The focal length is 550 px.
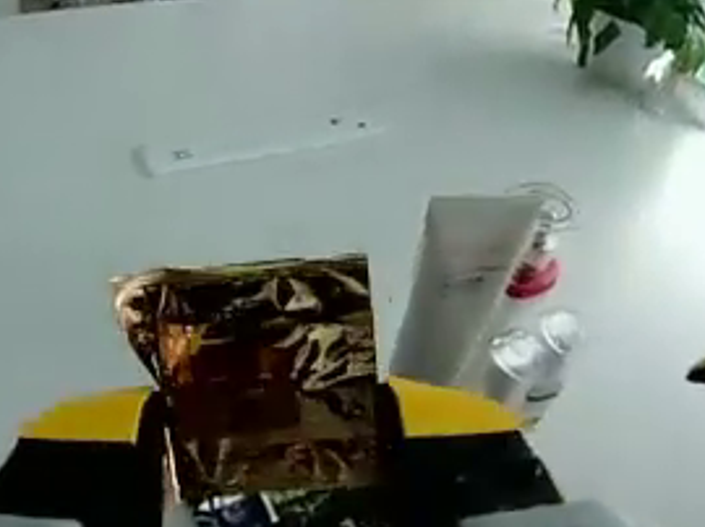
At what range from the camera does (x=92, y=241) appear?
1.404ft

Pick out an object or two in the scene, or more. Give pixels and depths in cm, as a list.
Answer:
- gold foil packet (259, 371): 12.4 cm

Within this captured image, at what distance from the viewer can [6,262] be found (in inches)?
15.23

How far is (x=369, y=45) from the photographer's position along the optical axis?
0.89 meters

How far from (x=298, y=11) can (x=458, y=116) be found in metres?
0.46

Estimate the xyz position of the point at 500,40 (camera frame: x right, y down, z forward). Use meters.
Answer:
(0.311, -0.435, 1.025)

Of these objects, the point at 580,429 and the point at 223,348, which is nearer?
the point at 223,348

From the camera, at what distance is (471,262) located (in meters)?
0.25

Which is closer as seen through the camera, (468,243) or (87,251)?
(468,243)

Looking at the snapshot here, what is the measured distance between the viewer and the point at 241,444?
123 mm

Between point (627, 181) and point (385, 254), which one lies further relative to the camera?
point (627, 181)

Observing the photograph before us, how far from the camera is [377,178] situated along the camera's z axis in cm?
56.9

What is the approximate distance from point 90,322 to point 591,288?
0.42m

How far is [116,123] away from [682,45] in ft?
3.14

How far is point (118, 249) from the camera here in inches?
16.85

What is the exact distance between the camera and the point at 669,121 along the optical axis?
84.4 centimetres

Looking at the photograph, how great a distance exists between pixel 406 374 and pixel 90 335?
22.0cm

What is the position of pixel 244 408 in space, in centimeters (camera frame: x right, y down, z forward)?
(-2.4, 3.5, 12.4)
